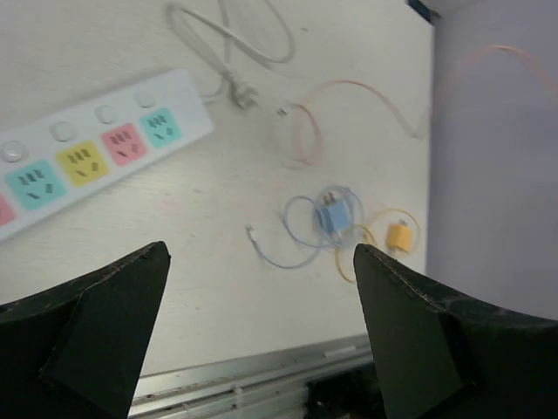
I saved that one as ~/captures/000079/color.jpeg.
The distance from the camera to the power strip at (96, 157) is 315 millimetres.
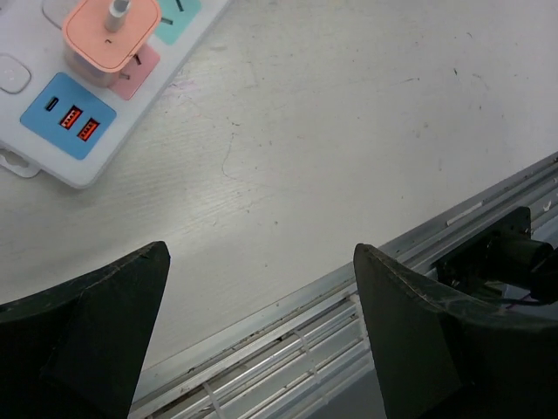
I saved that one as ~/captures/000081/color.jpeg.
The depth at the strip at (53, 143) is 179 millimetres.
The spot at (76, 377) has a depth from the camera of 83 millimetres.
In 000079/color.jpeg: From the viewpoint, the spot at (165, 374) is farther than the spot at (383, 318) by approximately 274 millimetres.
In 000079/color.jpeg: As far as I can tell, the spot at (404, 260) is 685 millimetres from the camera.
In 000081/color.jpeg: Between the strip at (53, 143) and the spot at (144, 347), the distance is 123 millimetres.
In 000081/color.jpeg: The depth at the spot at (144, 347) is 125 millimetres.
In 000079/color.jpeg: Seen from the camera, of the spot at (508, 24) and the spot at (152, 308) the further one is the spot at (508, 24).
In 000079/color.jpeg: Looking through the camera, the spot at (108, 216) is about 351 millimetres away.
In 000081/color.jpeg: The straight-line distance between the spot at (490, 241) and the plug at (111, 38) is 476 millimetres.
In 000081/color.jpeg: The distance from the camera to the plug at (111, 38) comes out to 149 millimetres.
